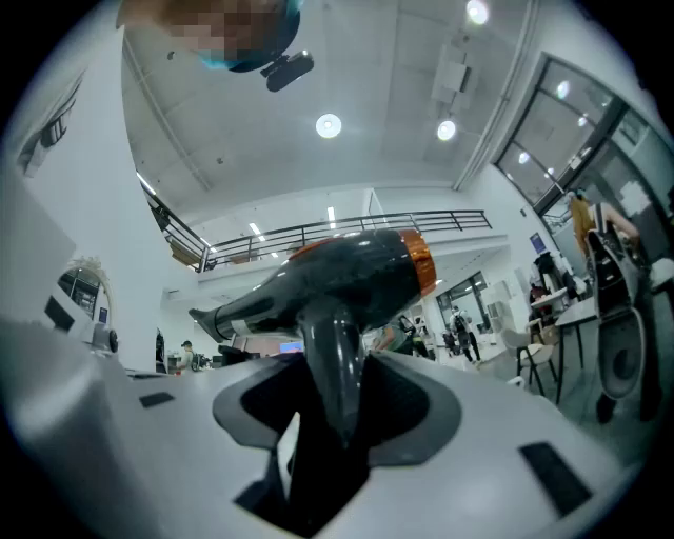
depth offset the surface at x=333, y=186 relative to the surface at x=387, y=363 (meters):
3.57
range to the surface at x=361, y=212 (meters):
4.72
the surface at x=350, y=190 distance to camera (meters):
3.74
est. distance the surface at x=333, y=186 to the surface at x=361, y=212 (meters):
1.38
